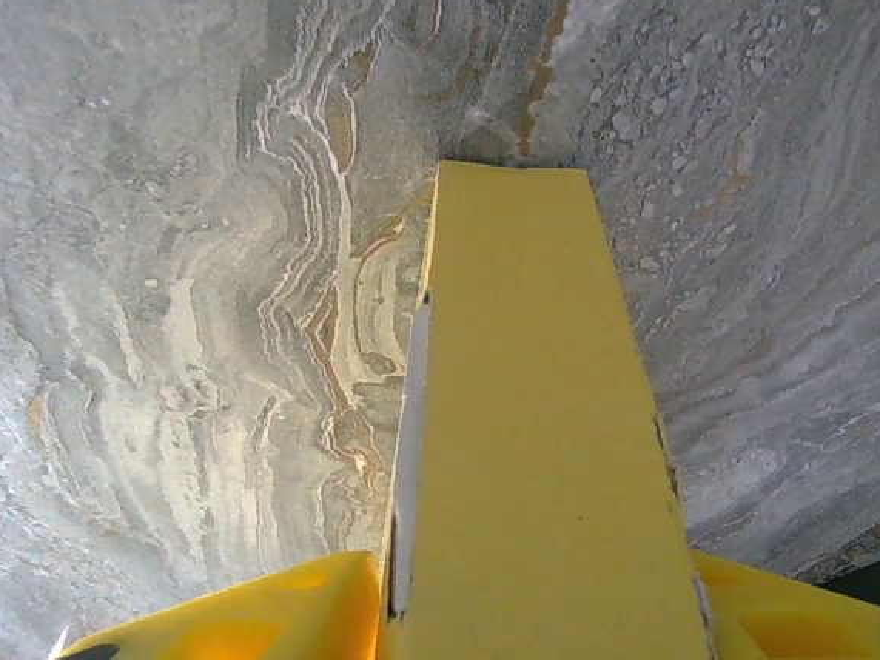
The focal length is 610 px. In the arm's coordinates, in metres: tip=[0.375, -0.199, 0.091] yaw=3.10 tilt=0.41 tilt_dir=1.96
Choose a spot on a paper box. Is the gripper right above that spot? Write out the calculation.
Paper box: at (529, 414)
Spot straight below the gripper: (448, 274)
Offset right in the picture ≈ 0.004 m
Offset up in the picture ≈ 0.032 m (as if seen from straight overhead; perspective puts the point's pixel below the landing spot)
Picture right, in the arm's axes = (cos(yaw), sin(yaw)) = (cos(3.10), sin(3.10)) = (-0.999, 0.042)
Picture up, in the arm's axes = (-sin(yaw), cos(yaw)) = (-0.042, -0.999)
Move = offset right × picture right + offset up × picture up = 0.004 × (-0.999, 0.042) + 0.032 × (-0.042, -0.999) = (-0.005, -0.032) m
Target = tip + move = (0.375, -0.199) + (-0.005, -0.032) = (0.370, -0.231) m
Length of the move = √((-0.005)² + (-0.032)²) = 0.032 m
Lined up (within 0.02 m)? 0.032 ≥ 0.02, so no
